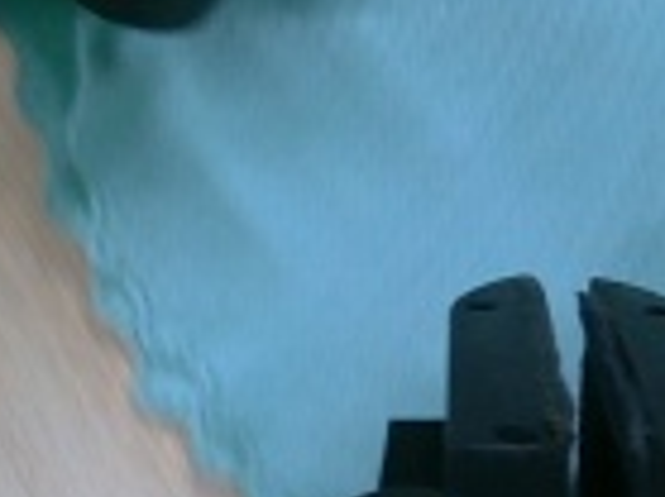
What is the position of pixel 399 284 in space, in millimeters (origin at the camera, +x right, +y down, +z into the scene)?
(9, 5, 133)

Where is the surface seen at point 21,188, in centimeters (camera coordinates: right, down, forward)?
(-4.3, -0.8, 15.7)

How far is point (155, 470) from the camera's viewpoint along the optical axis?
0.421 ft

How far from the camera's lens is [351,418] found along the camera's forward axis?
113 mm

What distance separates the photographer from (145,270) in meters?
0.144

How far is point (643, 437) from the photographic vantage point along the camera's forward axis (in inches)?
2.85

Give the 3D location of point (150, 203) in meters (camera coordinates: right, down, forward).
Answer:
(-0.024, -0.006, 0.150)

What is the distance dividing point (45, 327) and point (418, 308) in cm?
5.2

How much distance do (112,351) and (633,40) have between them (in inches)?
3.27

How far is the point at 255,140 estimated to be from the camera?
0.495ft

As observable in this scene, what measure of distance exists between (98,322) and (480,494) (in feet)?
0.268

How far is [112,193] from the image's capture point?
152 mm

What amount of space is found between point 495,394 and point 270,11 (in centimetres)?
9.7

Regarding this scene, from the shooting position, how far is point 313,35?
158mm

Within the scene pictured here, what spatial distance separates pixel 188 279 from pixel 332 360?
1.10 inches

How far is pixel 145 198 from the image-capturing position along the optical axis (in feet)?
0.494

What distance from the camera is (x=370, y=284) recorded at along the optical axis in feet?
0.443
